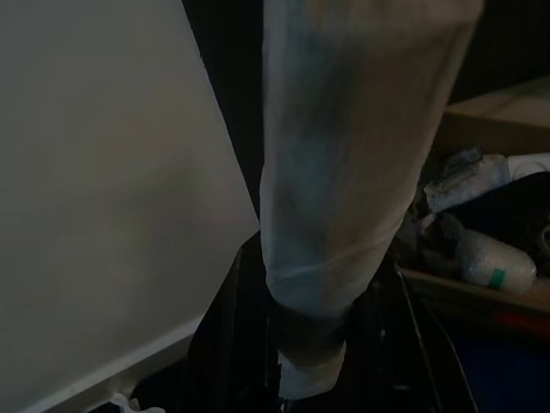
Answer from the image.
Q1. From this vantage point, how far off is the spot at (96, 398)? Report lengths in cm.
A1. 82.9

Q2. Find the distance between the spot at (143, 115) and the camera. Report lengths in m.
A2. 0.425

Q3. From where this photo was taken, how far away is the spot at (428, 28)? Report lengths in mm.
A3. 71

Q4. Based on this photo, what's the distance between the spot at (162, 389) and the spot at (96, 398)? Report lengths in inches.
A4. 4.5

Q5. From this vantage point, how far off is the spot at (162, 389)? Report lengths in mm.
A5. 837

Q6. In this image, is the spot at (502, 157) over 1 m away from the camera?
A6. nope

